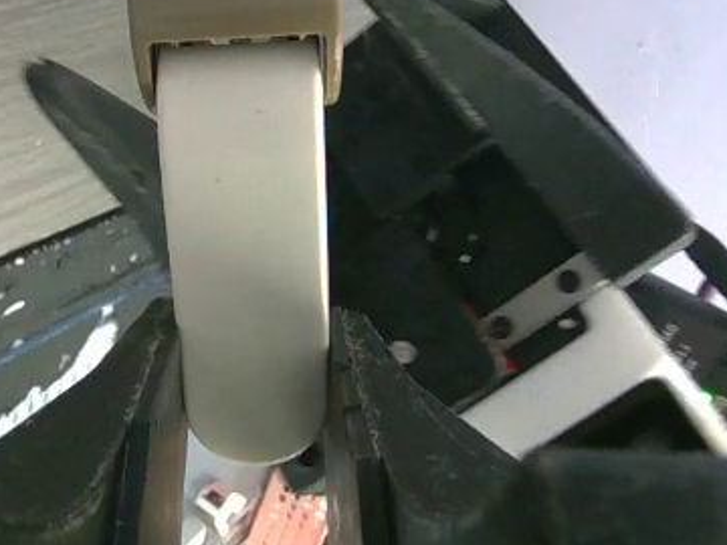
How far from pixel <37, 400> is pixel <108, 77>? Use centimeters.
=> roughly 20.4 centimeters
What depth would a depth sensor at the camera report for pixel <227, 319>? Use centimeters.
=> roughly 12.3 centimeters
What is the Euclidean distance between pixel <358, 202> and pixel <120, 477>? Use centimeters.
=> roughly 15.6 centimeters
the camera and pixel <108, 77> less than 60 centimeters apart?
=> yes
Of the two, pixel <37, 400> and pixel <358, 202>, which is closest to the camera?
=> pixel <358, 202>
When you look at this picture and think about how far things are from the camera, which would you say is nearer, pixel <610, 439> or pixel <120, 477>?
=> pixel <120, 477>
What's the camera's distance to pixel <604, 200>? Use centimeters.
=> roughly 19.8 centimeters
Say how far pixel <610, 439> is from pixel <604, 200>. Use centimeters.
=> roughly 5.8 centimeters
